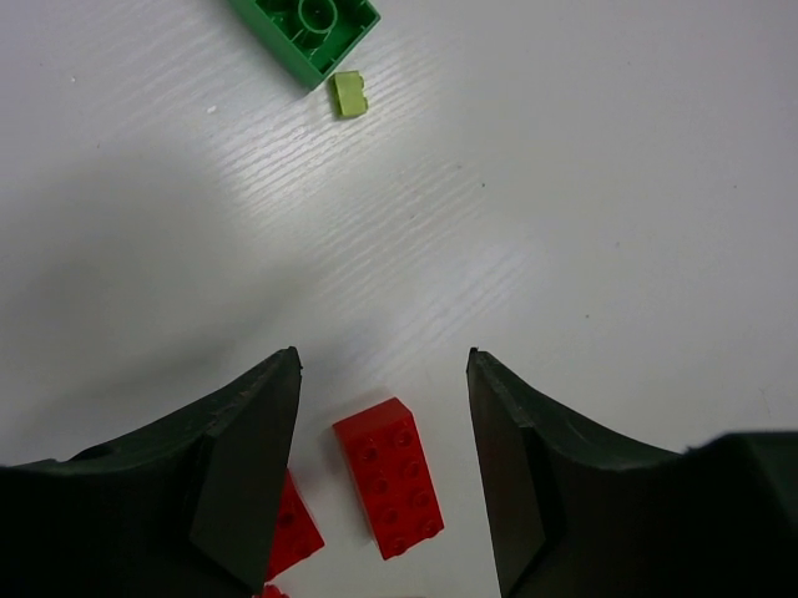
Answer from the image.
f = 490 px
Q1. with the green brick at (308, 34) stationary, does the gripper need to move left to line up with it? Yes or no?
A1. yes

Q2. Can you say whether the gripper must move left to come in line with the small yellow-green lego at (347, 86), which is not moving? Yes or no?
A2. yes

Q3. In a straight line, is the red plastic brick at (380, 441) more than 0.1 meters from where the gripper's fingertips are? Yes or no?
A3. no

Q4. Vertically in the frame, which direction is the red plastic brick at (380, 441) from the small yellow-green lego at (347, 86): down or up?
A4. down

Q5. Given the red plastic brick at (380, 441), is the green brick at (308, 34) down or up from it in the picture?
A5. up

